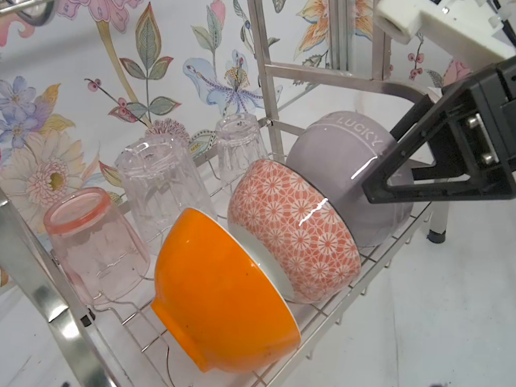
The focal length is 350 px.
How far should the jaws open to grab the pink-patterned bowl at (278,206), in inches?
2.0 inches, roughly.
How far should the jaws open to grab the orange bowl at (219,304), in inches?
2.8 inches, roughly.
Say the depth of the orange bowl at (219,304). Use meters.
Roughly 0.214 meters from the viewpoint.
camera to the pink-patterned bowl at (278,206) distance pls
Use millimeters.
Depth: 239 millimeters.
